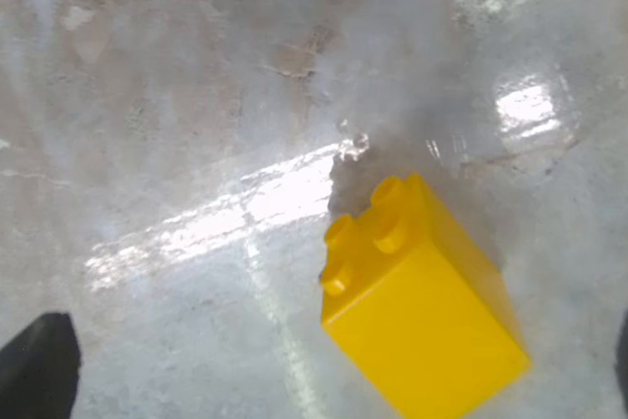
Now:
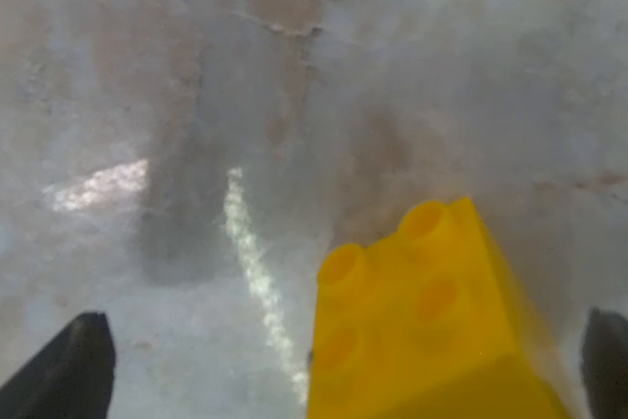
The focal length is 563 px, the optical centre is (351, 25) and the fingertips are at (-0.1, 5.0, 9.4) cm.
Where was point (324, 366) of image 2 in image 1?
[327, 284]
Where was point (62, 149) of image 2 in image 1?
[153, 163]
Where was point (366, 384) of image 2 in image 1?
[351, 281]
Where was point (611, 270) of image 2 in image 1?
[521, 220]
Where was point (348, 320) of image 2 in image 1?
[340, 256]
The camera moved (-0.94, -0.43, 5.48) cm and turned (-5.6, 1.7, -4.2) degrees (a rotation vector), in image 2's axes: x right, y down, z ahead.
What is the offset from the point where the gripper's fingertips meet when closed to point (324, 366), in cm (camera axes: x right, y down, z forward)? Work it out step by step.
Match in image 1: (327, 284)
Lens distortion: small
With the camera's turn undone = (327, 284) rotated by (5.6, -1.7, 4.2) degrees = (295, 218)
Disparity in y = 218 - 366 = -148 px
Pixels from centre = 218 - 25 = 193 px
Depth = (focal length · move down - pixels from centre · move ahead) / disparity = (563 · (-0.43) - 193 · 5.48) / (-148) = (-242.09 - 1057.64) / (-148) = -1299.73 / (-148) = 8.8 cm
Right of the camera ≈ -0.4 cm
Down from the camera ≈ 5.0 cm
From the fingertips = (right, down, depth) - fingertips = (-0.4, 5.0, 8.8) - (-0.1, 5.0, 9.4) = (-0.3, 0.0, -0.6) cm
Would the fingertips close on that exact spot? yes
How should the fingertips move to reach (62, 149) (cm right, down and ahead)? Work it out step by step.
Match in image 1: (153, 163)
Lens distortion: small
With the camera's turn undone = (153, 163) rotated by (5.6, -1.7, 4.2) degrees = (130, 92)
Disparity in x = 130 - 62 = 68 px
Pixels from centre = 130 - 351 = -221 px
Depth = (focal length · move right - pixels from centre · move ahead) / disparity = (563 · (-0.94) - (-221) · 5.48) / 68 = (-529.22 - (-1211.08)) / 68 = 681.86 / 68 = 10.0 cm
Right of the camera = (x - centre x) · depth / focal length = (62 - 351) · 10.0 / 563 = -5.1 cm
Down from the camera = (y - centre y) · depth / focal length = (149 - 25) · 10.0 / 563 = 2.2 cm
From the fingertips = (right, down, depth) - fingertips = (-5.1, 2.2, 10.0) - (-0.1, 5.0, 9.4) = (-5.0, -2.8, 0.6) cm
Would the fingertips close on that exact spot? no
